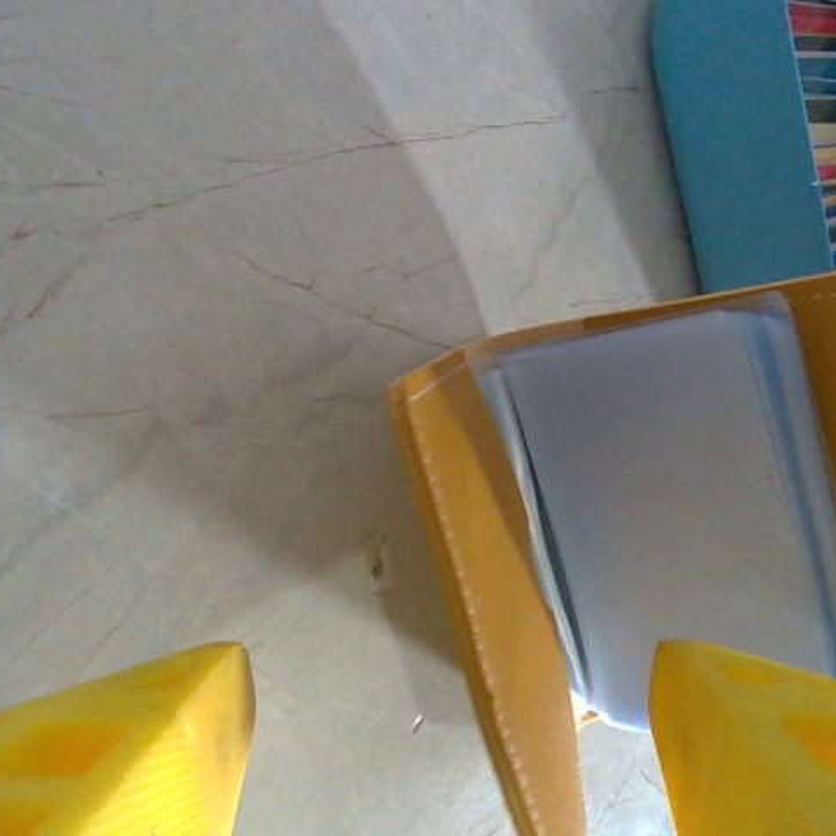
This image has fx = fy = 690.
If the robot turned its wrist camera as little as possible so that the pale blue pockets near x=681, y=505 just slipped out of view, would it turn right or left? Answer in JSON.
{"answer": "left"}
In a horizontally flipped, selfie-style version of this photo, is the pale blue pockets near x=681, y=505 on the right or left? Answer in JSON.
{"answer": "left"}
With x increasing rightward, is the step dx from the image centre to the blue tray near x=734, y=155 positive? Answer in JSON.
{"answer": "yes"}
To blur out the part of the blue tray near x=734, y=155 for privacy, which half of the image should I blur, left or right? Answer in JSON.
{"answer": "right"}
